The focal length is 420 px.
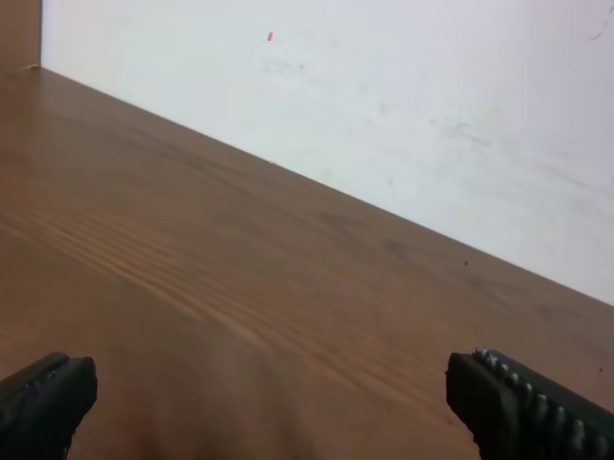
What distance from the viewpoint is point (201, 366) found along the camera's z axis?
0.942 feet

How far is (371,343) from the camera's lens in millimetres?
373

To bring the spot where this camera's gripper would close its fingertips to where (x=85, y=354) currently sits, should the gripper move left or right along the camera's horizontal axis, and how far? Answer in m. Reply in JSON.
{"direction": "left", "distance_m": 0.136}

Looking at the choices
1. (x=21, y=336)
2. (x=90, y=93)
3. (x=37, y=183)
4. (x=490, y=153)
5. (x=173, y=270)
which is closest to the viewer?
(x=21, y=336)

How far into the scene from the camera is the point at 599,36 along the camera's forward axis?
497mm

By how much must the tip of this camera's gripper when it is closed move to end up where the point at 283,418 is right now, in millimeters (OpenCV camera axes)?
(-7, 93, 182)

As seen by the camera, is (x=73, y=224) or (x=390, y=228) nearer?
(x=73, y=224)

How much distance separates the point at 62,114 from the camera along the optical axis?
0.525m

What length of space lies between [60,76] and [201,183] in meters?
0.348

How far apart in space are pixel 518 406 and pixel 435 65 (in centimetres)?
53.3

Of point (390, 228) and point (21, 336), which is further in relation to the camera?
point (390, 228)

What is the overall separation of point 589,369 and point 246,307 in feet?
1.245

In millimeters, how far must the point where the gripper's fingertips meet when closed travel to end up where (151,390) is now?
198

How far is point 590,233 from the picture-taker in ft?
1.932

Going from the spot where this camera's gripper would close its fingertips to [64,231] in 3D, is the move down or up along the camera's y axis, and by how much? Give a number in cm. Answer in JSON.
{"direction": "up", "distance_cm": 3.2}

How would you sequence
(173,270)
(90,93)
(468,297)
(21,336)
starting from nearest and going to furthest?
(21,336)
(173,270)
(468,297)
(90,93)

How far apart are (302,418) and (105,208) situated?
26.8cm

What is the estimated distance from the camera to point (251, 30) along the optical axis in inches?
21.94

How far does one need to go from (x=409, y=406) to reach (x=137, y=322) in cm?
21.8

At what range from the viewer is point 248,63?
57.6cm

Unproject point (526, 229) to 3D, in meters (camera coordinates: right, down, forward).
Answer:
(0.304, -0.001, 0.604)

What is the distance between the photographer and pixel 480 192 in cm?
59.3

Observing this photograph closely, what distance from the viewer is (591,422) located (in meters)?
0.068

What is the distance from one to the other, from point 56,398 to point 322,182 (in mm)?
563

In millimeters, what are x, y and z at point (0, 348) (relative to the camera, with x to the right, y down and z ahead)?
(-190, 74, 241)

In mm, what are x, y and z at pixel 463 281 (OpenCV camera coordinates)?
(193, 64, 531)
